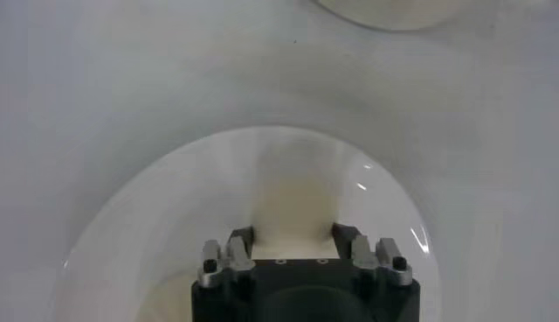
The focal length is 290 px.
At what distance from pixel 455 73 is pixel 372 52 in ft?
0.327

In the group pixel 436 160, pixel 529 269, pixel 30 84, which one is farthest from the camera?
pixel 529 269

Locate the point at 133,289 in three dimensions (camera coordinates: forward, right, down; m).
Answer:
(0.218, -0.114, 0.094)

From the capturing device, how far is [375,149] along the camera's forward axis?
278 mm

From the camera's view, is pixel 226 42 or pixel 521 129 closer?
pixel 226 42

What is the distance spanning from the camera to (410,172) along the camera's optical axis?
0.288m

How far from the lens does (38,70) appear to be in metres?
0.210

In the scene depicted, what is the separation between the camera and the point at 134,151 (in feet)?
0.739

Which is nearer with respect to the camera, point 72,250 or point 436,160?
point 72,250

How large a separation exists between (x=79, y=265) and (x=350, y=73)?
0.269 meters

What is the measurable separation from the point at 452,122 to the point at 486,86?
0.062 metres

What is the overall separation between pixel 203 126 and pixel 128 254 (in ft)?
0.372

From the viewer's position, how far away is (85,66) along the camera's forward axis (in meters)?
0.217

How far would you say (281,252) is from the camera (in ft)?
0.819

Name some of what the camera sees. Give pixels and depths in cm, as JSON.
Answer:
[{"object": "pale bun", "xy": [293, 211], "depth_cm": 24.8}]

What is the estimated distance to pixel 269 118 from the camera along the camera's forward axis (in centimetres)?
25.2

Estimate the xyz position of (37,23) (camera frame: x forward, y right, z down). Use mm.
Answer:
(210, -179, -105)

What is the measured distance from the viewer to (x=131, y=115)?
0.738 ft
